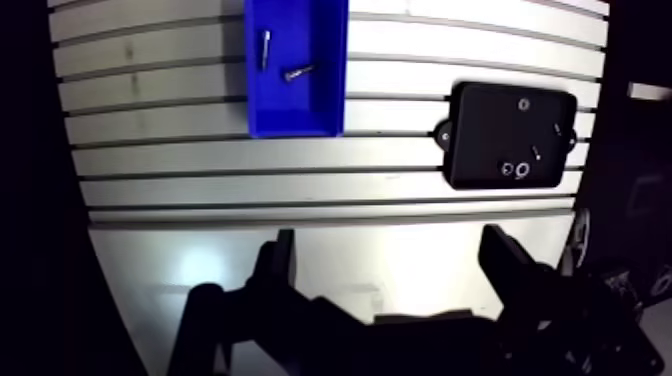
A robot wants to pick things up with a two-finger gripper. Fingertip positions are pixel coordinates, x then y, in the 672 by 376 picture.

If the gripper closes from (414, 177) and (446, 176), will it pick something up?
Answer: No

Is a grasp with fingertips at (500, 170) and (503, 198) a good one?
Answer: No

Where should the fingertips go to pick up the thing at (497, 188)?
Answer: [[509, 197], [517, 167]]

